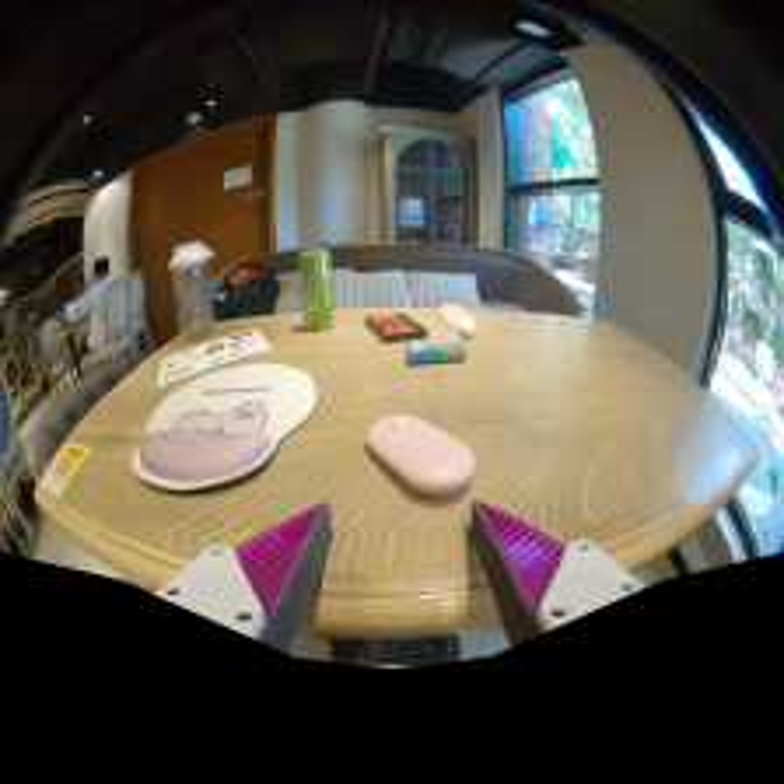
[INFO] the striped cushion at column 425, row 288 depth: 52.5 inches
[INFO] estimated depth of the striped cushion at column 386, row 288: 51.1 inches
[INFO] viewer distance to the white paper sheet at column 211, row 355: 18.9 inches
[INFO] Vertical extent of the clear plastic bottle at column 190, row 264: 7.5 inches
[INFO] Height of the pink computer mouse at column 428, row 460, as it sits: 0.8 inches
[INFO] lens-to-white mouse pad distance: 11.5 inches
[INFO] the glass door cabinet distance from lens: 90.9 inches
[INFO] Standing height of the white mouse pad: 0.8 inches
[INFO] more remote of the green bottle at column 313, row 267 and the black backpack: the black backpack
